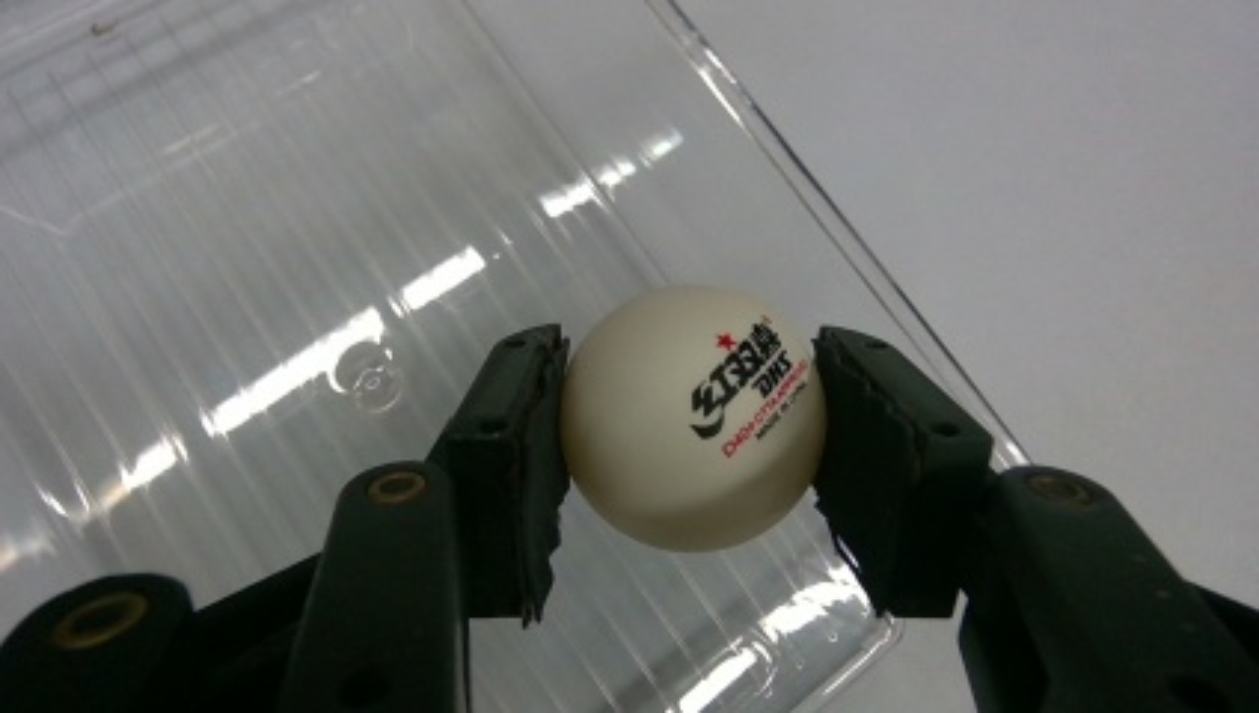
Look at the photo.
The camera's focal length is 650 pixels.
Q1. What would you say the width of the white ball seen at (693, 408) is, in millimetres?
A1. approx. 36 millimetres

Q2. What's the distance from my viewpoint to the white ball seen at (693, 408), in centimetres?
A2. approx. 8.3 centimetres

